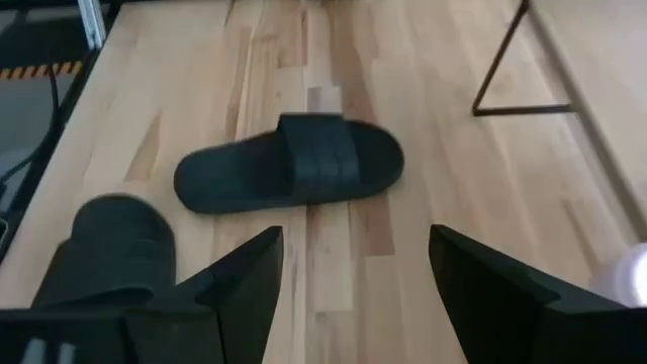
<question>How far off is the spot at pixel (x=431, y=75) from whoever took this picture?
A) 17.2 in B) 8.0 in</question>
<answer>A</answer>
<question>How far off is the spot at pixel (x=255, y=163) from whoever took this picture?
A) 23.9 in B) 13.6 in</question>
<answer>B</answer>
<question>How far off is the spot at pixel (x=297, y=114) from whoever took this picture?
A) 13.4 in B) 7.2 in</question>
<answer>A</answer>
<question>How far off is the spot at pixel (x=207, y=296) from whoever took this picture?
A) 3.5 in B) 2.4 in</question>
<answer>B</answer>
